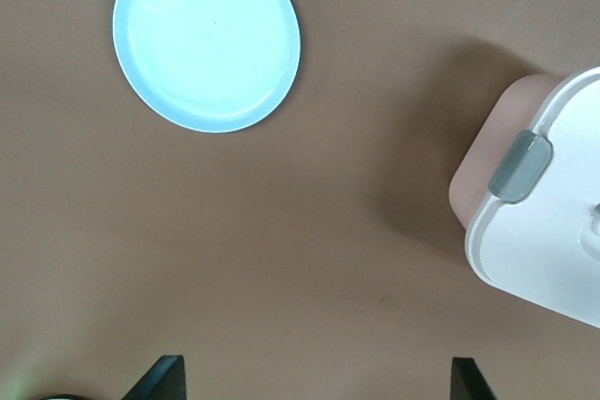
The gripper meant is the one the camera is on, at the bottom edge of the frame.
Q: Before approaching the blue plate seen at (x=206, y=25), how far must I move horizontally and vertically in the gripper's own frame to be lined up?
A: left by 13.3 centimeters, up by 22.6 centimeters
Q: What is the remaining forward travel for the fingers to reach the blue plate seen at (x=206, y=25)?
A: 31.7 centimeters
